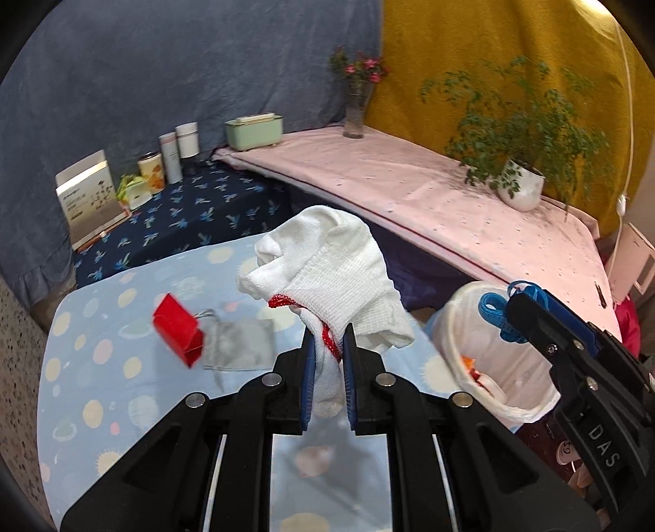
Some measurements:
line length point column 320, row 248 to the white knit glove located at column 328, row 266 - 1.0 cm
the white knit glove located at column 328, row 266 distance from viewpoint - 12.9 cm
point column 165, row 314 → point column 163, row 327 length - 1.9 cm
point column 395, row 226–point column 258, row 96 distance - 81.5 cm
